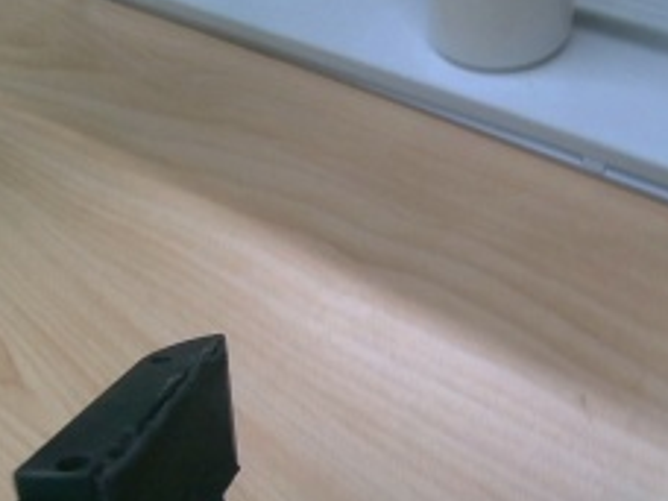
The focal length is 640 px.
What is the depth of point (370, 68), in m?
0.29
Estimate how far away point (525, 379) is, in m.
0.20
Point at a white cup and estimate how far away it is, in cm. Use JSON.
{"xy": [499, 7], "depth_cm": 25.3}
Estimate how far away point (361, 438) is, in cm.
19.4
